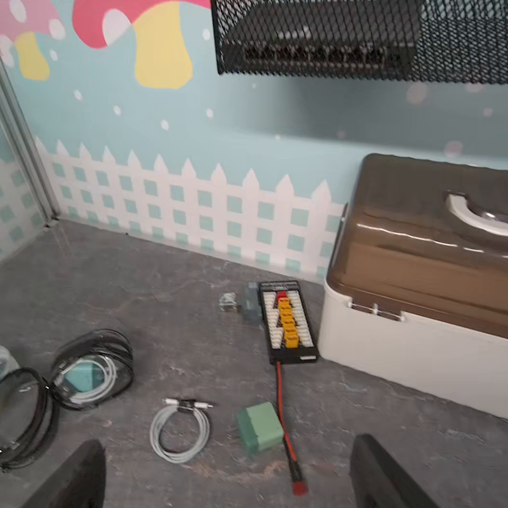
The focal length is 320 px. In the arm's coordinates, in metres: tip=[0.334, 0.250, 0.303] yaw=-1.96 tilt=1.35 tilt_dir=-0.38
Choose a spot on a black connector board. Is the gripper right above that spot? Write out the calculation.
Black connector board: pixel (290, 334)
Going straight down, the gripper lands: below the picture
Gap right in the picture: about 0.083 m
Gap up in the picture: about 0.273 m
Picture right, in the arm's axes = (cos(yaw), sin(yaw)) = (cos(-1.96), sin(-1.96)) = (-0.379, -0.925)
Picture up, in the arm's axes = (-sin(yaw), cos(yaw)) = (0.925, -0.379)
Move = gap right * picture right + gap up * picture up = 0.083 * (-0.379, -0.925) + 0.273 * (0.925, -0.379) = (0.221, -0.180) m
Goal = tip + move = (0.334, 0.250) + (0.221, -0.180) = (0.555, 0.070) m
Length of the move = sqrt(0.221^2 + (-0.180)^2) = 0.285 m
Lined up (within 0.02 m)? 0.285 >= 0.02, so no
